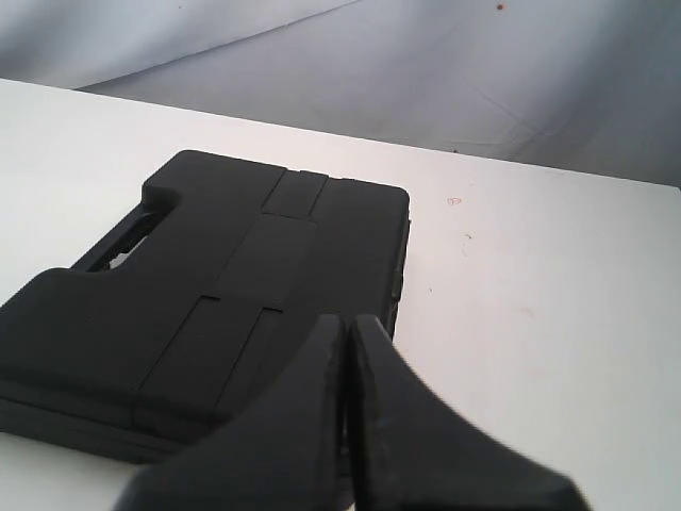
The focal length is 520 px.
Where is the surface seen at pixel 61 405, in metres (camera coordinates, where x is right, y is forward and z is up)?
(-0.131, 0.251, -0.081)

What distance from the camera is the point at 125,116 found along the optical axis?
66.5 centimetres

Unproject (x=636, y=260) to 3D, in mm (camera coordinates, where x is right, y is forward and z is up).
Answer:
(286, 509, -26)

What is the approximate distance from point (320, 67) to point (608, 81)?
1.586ft

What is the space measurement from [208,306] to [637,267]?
410mm

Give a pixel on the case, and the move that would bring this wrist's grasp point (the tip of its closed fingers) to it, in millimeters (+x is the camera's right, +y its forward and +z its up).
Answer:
(212, 298), offset (-74, 181, -3)

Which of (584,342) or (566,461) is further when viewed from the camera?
(584,342)

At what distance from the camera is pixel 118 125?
25.26 inches

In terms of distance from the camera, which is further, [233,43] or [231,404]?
[233,43]

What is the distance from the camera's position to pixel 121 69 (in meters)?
1.008

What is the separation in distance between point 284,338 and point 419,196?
0.328m

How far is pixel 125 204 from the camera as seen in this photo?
19.41 inches

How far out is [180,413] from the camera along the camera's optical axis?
24.0cm

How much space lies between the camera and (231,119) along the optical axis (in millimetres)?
695

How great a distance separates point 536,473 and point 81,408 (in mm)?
245

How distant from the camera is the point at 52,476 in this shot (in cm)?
27.1

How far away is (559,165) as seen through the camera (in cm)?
97.0

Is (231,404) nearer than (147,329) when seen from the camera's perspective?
Yes
